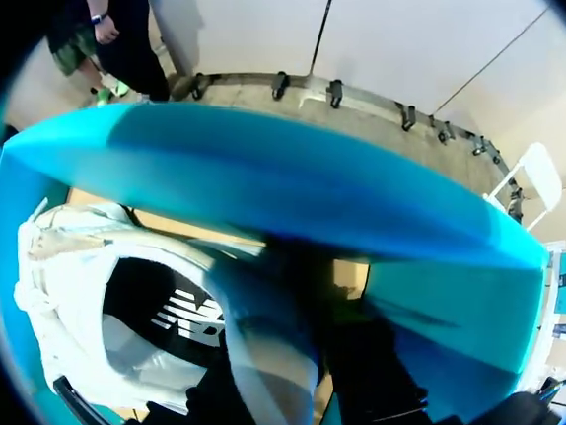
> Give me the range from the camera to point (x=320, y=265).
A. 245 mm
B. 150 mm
B
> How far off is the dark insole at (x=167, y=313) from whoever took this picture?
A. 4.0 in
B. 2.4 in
A
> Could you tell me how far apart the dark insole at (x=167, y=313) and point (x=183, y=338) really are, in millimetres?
18 mm
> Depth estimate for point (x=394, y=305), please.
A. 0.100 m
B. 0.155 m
A
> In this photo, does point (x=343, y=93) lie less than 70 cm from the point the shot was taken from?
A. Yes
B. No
B
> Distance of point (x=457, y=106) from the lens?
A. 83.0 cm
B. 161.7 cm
A
